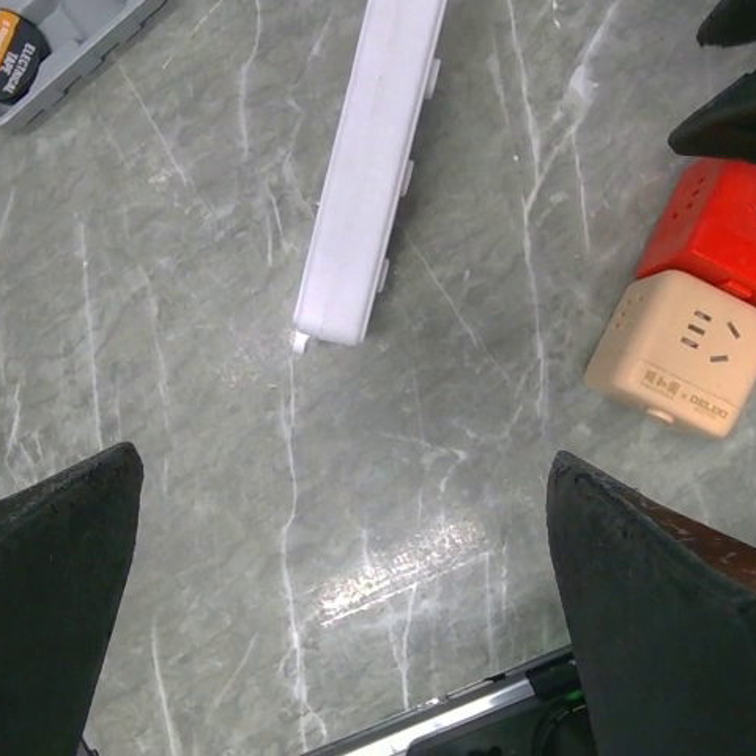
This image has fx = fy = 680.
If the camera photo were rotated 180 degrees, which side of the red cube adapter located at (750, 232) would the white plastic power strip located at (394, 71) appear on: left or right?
right
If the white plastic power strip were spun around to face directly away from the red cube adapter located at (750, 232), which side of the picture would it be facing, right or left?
left
